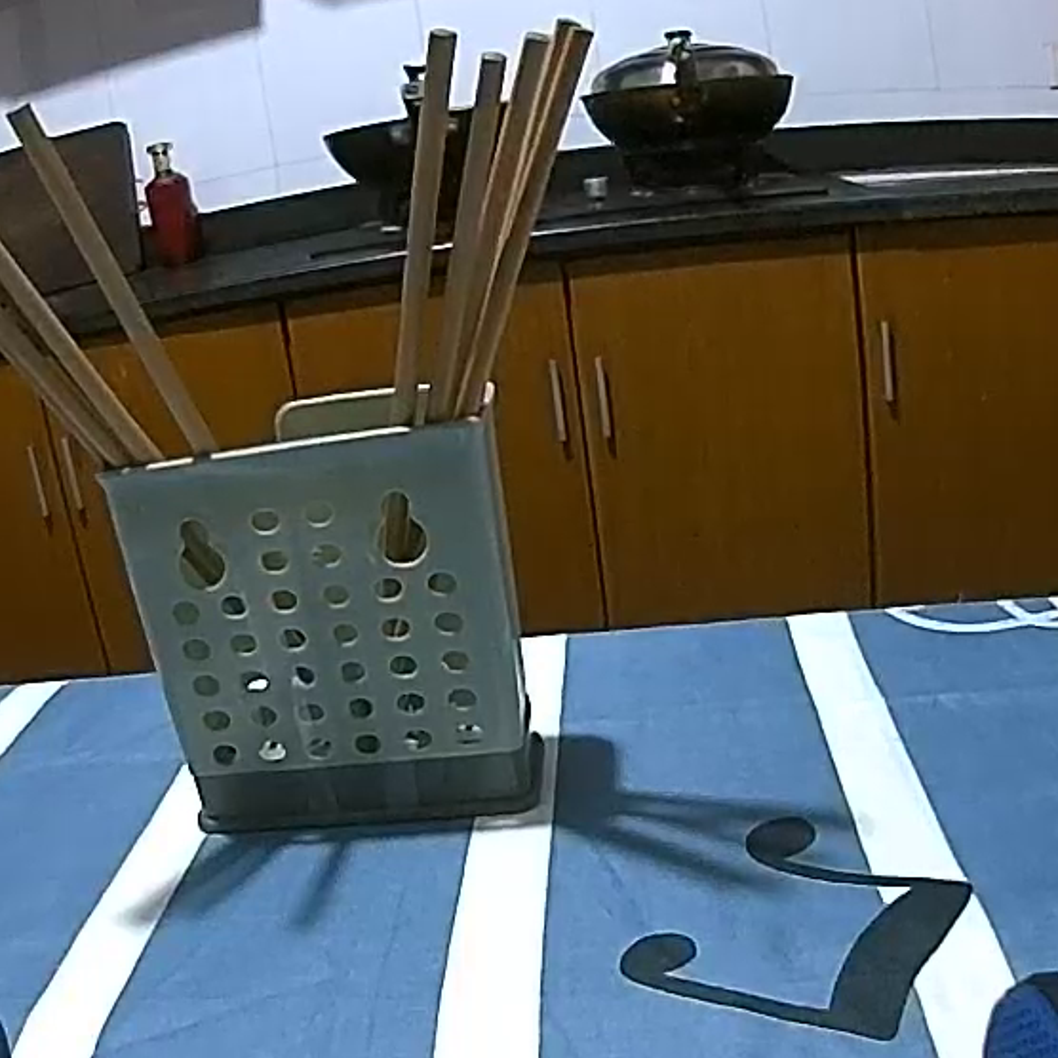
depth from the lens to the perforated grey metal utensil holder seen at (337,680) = 40 centimetres
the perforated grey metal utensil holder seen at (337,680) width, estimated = 13 centimetres
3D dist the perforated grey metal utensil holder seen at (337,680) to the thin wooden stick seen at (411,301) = 14 centimetres
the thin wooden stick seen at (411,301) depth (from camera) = 33 centimetres
